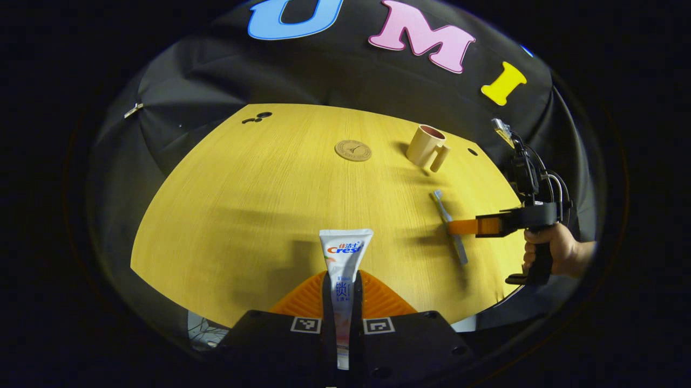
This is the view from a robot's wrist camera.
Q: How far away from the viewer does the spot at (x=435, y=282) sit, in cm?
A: 21.9
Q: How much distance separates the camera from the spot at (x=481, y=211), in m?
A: 0.359
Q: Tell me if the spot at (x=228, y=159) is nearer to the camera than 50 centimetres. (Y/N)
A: Y
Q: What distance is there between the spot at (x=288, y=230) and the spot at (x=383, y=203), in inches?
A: 6.9
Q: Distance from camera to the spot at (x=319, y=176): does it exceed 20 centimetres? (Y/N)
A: Y
